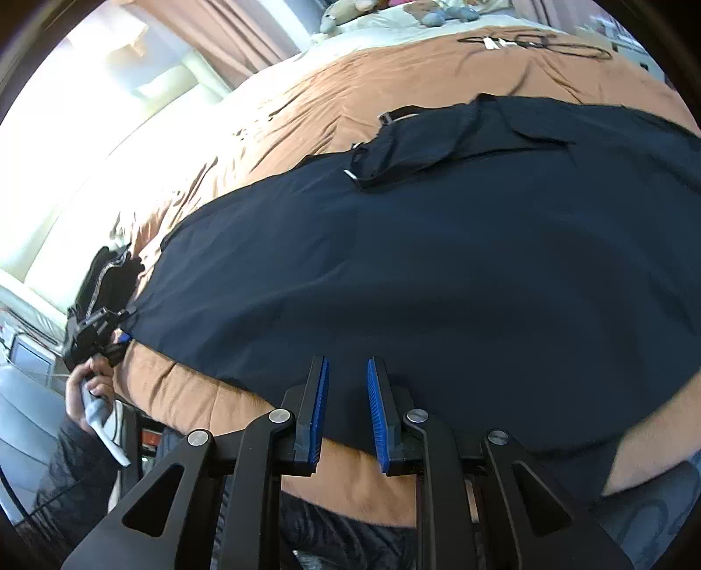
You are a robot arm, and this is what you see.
(1) Find the difference in distance from the camera, the spot at <197, 231> versus the spot at <323, 484>. Measure in millimeters.
Solution: approximately 264 millimetres
(2) Is the gap between the camera and the spot at <245, 390> smaller than 470 millimetres? (Y/N)
Solution: Y
(3) does the spot at <389, 412> sit closer to the lens than the spot at <419, 120> does
(Y/N)
Solution: Y
(4) how about the spot at <350, 507>, is it farther than 54 millimetres from the camera
(Y/N)
Solution: Y
(5) What depth does the camera see the spot at <511, 82> at, in millimeters?
Solution: approximately 259 millimetres
(6) What's the straight distance from the spot at <197, 231> over to the spot at <350, 507>, in millimeters?
Solution: approximately 430 millimetres
